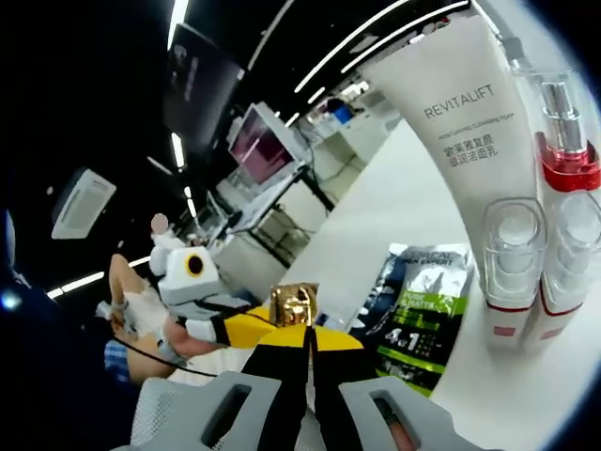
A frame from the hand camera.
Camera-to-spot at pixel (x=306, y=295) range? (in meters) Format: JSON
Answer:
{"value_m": 0.140}
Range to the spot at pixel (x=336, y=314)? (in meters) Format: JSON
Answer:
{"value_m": 0.245}
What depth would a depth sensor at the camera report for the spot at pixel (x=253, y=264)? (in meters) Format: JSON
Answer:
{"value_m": 1.794}
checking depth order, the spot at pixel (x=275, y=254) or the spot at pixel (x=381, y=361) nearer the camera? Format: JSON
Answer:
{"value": "spot at pixel (x=381, y=361)"}
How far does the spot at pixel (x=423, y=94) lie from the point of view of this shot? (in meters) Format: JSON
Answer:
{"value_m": 0.053}
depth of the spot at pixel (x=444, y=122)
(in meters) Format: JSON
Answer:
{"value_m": 0.055}
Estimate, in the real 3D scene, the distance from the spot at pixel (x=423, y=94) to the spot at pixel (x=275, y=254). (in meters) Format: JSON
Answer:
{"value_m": 1.796}
